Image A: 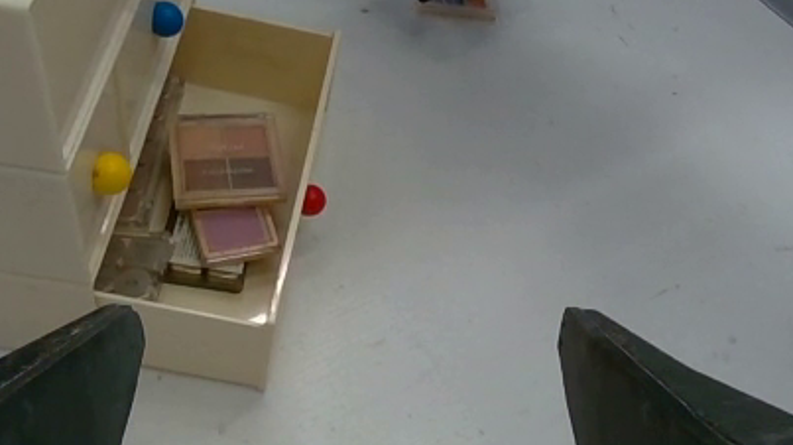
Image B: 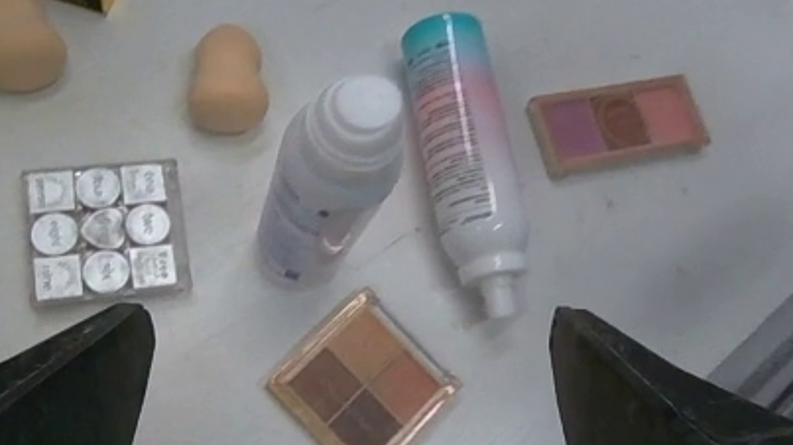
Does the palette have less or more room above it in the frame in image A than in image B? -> Less
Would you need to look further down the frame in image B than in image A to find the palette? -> Yes
